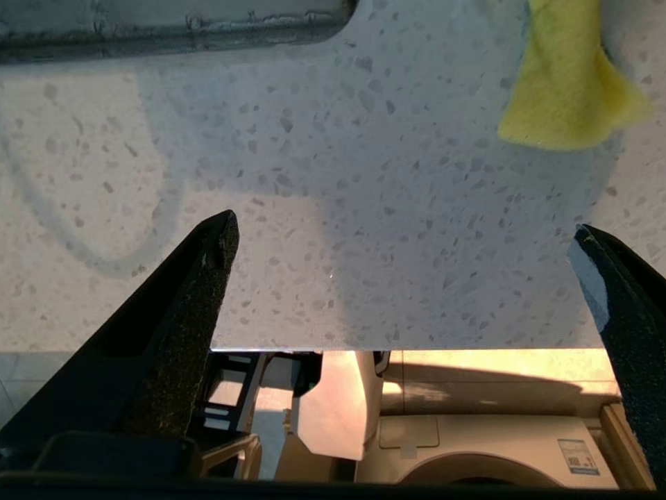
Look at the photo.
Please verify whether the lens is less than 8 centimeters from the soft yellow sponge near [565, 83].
no
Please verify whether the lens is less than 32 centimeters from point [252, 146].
yes
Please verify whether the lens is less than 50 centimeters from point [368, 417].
no
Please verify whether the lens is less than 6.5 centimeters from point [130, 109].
no
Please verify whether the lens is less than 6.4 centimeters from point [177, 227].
no
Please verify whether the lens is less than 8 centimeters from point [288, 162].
no
